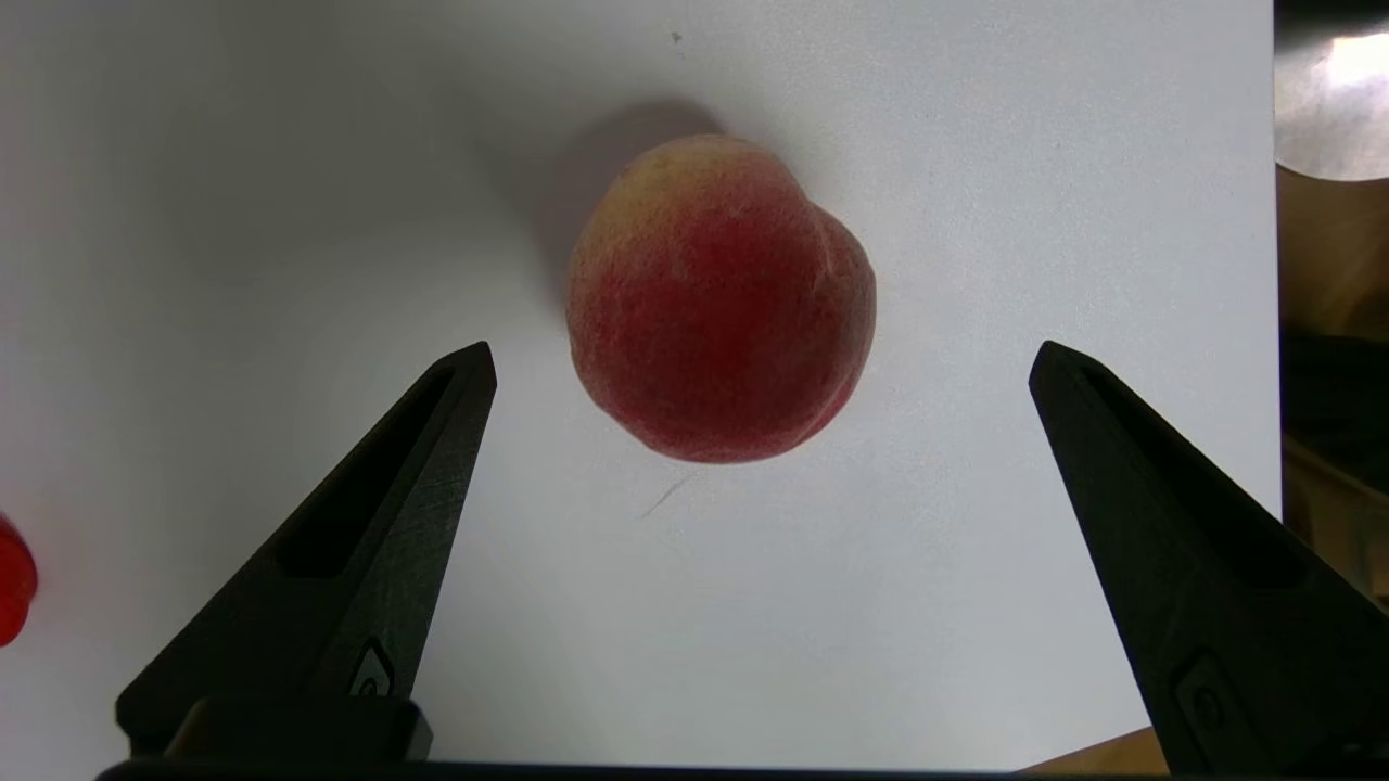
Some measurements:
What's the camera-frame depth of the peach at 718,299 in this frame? 13.1 cm
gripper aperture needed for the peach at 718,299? 6.9 cm
